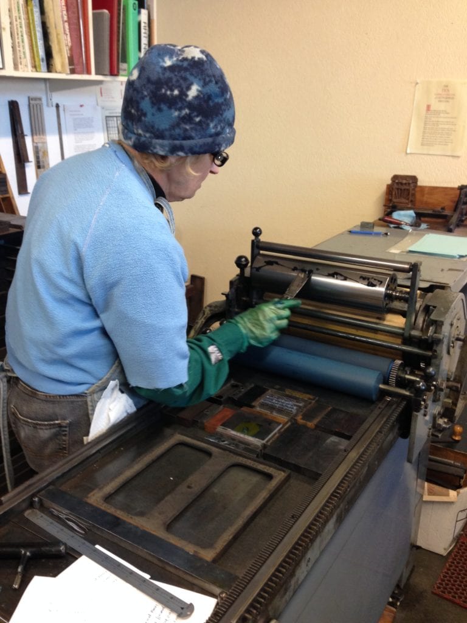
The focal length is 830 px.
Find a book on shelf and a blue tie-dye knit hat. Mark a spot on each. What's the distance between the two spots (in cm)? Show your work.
Book on shelf: at (101, 41), depth ~ 270.4 cm
Blue tie-dye knit hat: at (177, 103), depth ~ 158.5 cm
Gap across the image ~ 58.3 cm
Depth gap = 270.4 - 158.5 = 111.9 cm
Distance = sqrt(gap across the image**2 + depth gap**2) = sqrt(58.3**2 + 111.9**2) = 126.2 cm
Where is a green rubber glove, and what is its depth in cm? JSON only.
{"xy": [265, 320], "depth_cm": 187.3}
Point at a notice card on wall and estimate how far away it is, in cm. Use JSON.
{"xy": [83, 128], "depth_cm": 299.7}
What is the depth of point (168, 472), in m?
1.67
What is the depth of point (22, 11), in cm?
242.0
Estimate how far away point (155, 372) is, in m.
1.62
